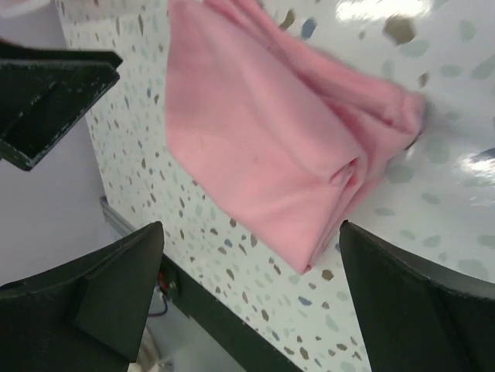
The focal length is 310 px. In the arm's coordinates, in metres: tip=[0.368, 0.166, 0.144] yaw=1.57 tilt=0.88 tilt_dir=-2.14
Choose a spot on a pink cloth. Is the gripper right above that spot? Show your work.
Pink cloth: at (288, 135)
Going straight down, the gripper lands at: (332, 185)
Error right in the image ≈ -0.040 m
Error up in the image ≈ 0.024 m
Image right, in the arm's axes = (cos(yaw), sin(yaw)) = (cos(1.57), sin(1.57)) = (0.001, 1.000)
Image up, in the arm's axes = (-sin(yaw), cos(yaw)) = (-1.000, 0.001)
Move = error right · image right + error up · image up = -0.040 · (0.001, 1.000) + 0.024 · (-1.000, 0.001) = (-0.024, -0.040) m
Goal = tip + move = (0.368, 0.166) + (-0.024, -0.040) = (0.344, 0.126) m
Distance to move = √((-0.024)² + (-0.040)²) = 0.047 m
Lined up (within 0.02 m)? 0.047 ≥ 0.02, so no
